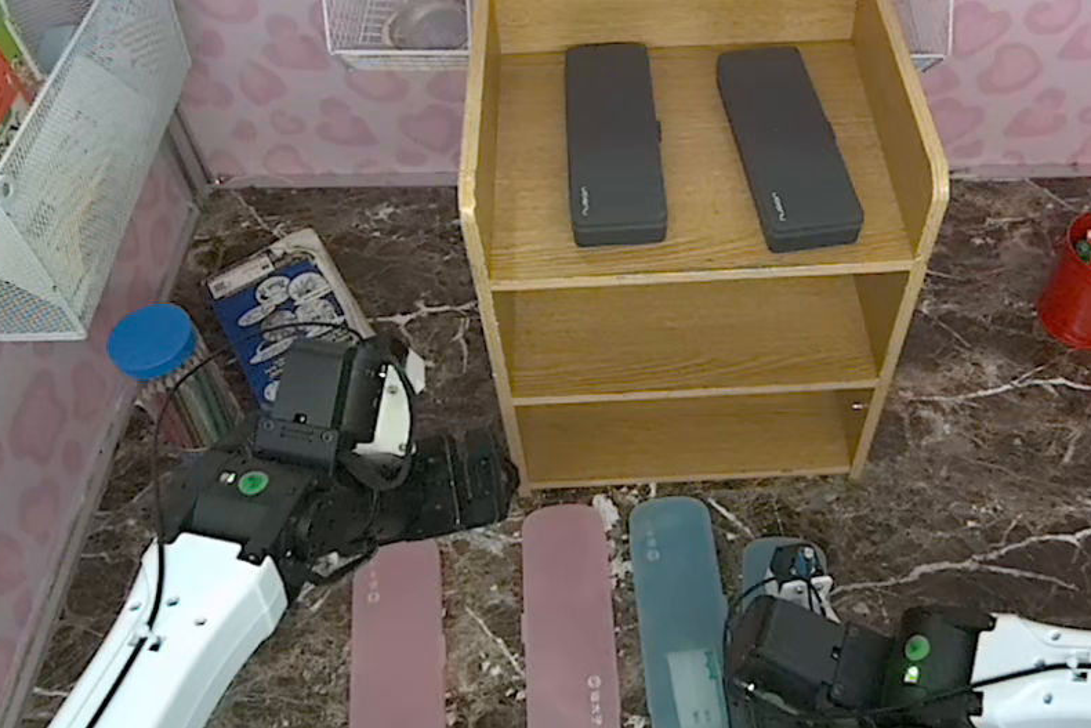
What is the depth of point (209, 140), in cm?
122.9
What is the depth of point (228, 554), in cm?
51.9
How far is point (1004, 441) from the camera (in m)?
1.01
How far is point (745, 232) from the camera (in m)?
0.75
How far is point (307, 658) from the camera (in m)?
0.88
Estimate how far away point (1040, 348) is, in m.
1.08
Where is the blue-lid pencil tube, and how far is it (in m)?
(185, 399), 0.875 m
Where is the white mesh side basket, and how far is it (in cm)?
(26, 250), 73.6 cm
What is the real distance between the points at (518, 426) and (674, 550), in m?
0.19
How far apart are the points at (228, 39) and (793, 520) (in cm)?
78.2
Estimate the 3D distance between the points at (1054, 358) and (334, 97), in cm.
84.1
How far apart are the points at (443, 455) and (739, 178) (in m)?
0.30
